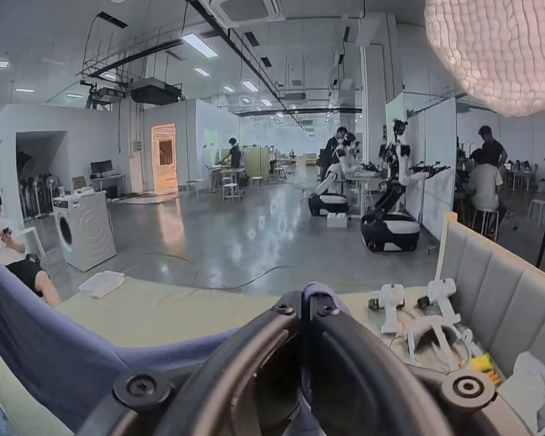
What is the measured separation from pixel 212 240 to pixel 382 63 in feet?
18.941

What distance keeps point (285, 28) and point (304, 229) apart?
237.46 inches

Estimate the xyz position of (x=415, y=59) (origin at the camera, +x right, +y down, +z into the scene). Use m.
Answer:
(4.270, -4.848, 4.925)

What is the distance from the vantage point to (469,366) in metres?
0.422

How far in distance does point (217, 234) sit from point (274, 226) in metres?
0.921

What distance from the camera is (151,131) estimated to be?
681.2 cm

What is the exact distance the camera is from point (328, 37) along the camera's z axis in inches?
217.62

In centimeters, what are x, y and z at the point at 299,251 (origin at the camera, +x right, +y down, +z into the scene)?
(31.5, 40.1, 275.0)

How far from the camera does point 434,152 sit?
235.3 centimetres

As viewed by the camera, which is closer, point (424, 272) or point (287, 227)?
point (424, 272)

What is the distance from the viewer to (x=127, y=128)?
6.215 m

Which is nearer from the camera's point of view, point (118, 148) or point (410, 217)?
point (410, 217)

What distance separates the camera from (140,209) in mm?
5280

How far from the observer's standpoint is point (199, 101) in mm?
6371

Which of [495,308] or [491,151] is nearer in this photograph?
[495,308]

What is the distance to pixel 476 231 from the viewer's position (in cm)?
234.2

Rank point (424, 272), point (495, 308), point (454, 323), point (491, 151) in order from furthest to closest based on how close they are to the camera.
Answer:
point (491, 151)
point (424, 272)
point (454, 323)
point (495, 308)

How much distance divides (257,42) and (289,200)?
5432 millimetres

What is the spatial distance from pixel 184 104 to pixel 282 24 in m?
3.840

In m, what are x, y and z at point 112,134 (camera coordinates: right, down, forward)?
(-5.458, -2.535, 6.212)

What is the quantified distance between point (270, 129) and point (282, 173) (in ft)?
4.968

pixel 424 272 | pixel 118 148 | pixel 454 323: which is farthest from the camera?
pixel 118 148

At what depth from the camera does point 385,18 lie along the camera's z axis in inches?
159.61
